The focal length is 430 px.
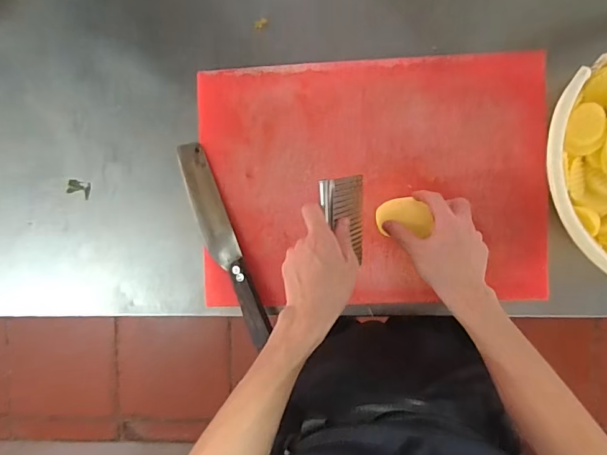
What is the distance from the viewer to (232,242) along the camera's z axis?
0.64 m

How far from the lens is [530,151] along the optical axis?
57.3cm

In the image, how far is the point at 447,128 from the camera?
60.1 cm

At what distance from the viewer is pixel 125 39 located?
674 millimetres

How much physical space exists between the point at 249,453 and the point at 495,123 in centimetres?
51.4

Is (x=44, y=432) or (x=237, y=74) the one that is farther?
(x=44, y=432)

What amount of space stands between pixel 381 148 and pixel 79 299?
530mm

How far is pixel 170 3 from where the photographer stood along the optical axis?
2.214 feet

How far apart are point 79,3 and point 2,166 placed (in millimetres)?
288

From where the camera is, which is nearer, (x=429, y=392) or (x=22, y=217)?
(x=429, y=392)

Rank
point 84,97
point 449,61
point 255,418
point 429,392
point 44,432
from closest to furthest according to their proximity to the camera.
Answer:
point 255,418, point 429,392, point 449,61, point 84,97, point 44,432

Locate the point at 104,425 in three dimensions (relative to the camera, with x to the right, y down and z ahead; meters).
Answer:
(-0.722, 0.720, 1.592)

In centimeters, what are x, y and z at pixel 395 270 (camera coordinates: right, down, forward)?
(13.5, 6.2, 61.8)

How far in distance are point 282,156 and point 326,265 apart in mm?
232

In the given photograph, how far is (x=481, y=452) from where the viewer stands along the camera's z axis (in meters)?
0.35

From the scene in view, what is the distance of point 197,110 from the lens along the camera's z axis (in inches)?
25.83

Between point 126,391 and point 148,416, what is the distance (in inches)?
4.87

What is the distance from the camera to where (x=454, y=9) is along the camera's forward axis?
0.62m

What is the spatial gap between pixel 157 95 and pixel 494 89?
1.624 ft

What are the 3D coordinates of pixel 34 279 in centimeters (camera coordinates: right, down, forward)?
(-42.7, 8.3, 70.3)

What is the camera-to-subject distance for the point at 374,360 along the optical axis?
0.50 meters

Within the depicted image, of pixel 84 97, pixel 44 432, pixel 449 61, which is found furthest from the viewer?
pixel 44 432

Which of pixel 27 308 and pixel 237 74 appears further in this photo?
pixel 27 308
